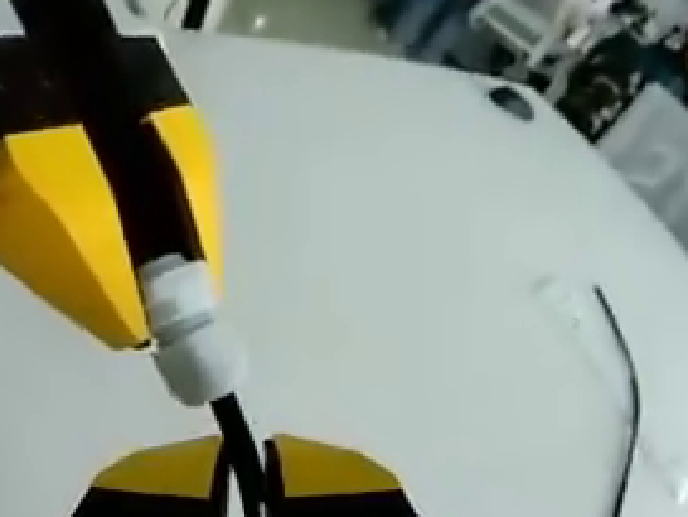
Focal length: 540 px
(1) Which would the camera see as farther away: the spot at pixel (114, 66) or the spot at pixel (583, 435)?
(a) the spot at pixel (583, 435)
(b) the spot at pixel (114, 66)
Solution: a
(2) Which would the camera see as farther away: the spot at pixel (172, 271) or the spot at pixel (598, 321)?
(a) the spot at pixel (598, 321)
(b) the spot at pixel (172, 271)
Solution: a
(3) Which would the camera see as farther away: the spot at pixel (633, 369) or the spot at pixel (540, 422)?
(a) the spot at pixel (633, 369)
(b) the spot at pixel (540, 422)
Solution: a
(4) From the camera's point of view, is the spot at pixel (265, 18) more than 100cm away?
(a) No
(b) Yes
Solution: b
(5) Between the spot at pixel (265, 18) and the spot at pixel (540, 422), what's the distance?
(a) 437.7cm
(b) 1142.4cm
(c) 271.0cm
(d) 707.2cm
Solution: c
